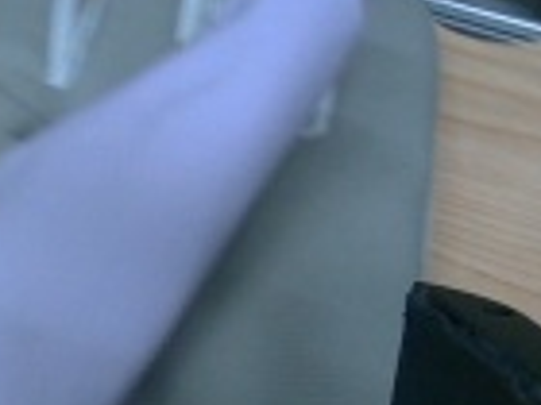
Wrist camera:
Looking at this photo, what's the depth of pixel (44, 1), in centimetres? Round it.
approx. 21 centimetres
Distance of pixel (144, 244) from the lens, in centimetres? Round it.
approx. 15 centimetres
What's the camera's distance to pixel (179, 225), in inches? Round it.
approx. 6 inches
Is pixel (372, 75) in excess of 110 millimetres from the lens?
yep
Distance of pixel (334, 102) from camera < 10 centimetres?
nope
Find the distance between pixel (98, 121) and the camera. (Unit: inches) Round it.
approx. 6 inches
